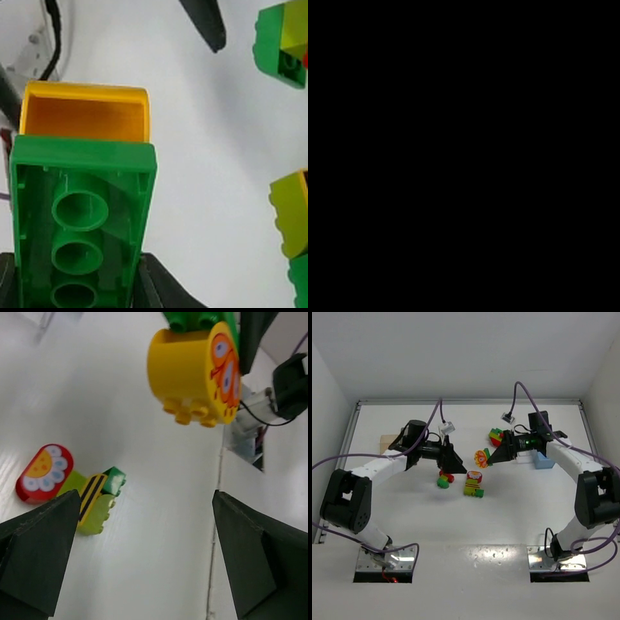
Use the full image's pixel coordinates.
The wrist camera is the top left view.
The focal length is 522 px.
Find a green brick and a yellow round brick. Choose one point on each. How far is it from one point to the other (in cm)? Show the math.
Green brick: pixel (81, 230), depth ≈ 12.1 cm
Yellow round brick: pixel (85, 111), depth ≈ 13.5 cm
Offset across the image ≈ 3.0 cm
Depth offset = 13.5 - 12.1 = 1.4 cm
Total distance = √(offset across the image² + depth offset²) = √(3.0² + 1.4²) = 3.3 cm
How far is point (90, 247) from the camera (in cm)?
13.2
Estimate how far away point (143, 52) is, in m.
0.485
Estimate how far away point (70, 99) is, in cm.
13.4
